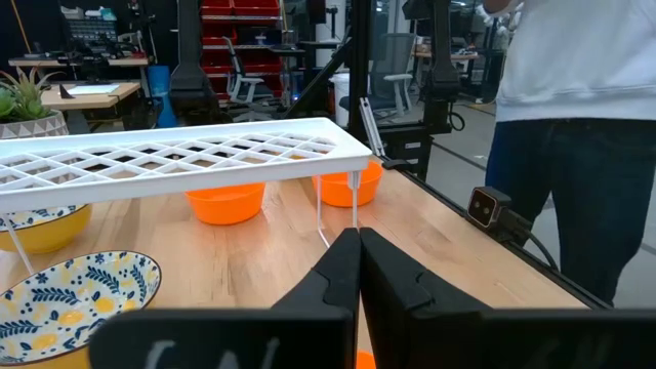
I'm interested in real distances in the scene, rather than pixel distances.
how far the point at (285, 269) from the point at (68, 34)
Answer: The distance is about 399.4 centimetres.
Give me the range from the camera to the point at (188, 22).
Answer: It's about 64.8 centimetres away.
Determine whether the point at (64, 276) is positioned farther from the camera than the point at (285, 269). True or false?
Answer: False
